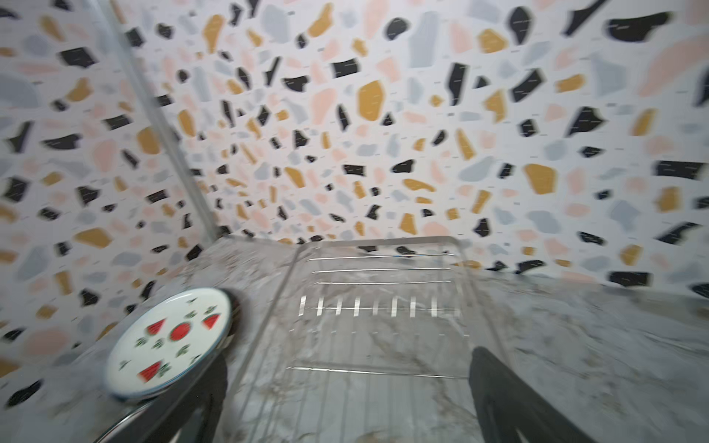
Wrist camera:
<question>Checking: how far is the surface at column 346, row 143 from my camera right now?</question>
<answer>~52.9 cm</answer>
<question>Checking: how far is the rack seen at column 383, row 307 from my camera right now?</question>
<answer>~48.5 cm</answer>
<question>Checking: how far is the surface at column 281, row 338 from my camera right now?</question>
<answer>~46.4 cm</answer>
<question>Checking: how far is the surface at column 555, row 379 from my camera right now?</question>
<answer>~34.1 cm</answer>
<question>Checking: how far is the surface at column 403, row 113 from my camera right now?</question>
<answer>~45.8 cm</answer>
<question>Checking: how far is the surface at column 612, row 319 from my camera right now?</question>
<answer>~39.6 cm</answer>
